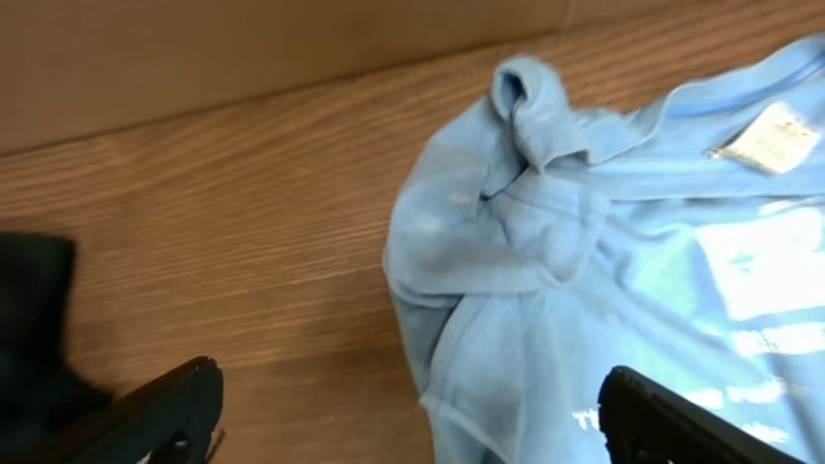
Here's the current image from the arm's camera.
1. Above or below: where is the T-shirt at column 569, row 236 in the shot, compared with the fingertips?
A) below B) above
B
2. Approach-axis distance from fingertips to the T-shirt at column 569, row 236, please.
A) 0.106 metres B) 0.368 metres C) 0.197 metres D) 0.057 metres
A
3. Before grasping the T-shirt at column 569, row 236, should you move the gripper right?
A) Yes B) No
A
